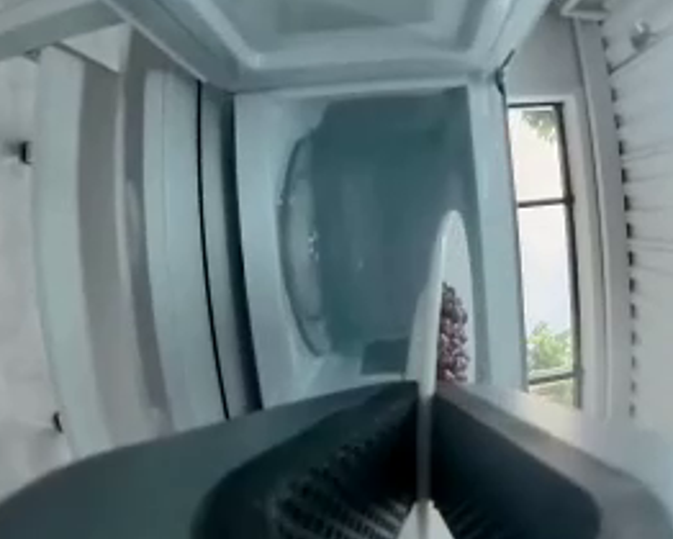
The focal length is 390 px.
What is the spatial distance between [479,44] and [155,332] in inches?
11.62

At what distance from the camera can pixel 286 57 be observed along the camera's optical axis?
0.247 m

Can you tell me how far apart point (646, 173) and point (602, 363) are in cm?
159.4

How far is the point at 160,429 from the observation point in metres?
0.272

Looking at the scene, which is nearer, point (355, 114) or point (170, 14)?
point (170, 14)

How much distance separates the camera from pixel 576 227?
279.6 cm

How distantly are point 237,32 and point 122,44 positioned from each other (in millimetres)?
90

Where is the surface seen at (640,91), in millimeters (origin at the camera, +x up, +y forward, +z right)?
(1198, 1966, 2099)

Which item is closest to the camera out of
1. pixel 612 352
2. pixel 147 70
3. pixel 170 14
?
pixel 170 14

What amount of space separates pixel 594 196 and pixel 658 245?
26.14 inches

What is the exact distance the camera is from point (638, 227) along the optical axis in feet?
7.649

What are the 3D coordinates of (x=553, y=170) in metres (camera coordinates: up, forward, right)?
(0.786, 2.786, 1.785)

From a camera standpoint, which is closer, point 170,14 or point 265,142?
point 170,14

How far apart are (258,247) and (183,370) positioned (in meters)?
0.109

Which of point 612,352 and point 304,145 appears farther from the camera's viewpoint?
point 612,352

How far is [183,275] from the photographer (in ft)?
0.962

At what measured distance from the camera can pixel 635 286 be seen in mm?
2464

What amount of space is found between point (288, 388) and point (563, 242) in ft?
10.541

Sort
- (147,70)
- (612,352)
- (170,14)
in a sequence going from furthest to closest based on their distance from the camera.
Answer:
1. (612,352)
2. (147,70)
3. (170,14)

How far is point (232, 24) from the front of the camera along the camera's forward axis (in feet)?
0.672

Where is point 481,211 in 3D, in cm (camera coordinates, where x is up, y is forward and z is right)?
(4.0, 25.9, 10.3)

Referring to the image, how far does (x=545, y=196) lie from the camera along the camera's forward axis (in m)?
2.834

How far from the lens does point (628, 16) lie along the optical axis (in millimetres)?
1873
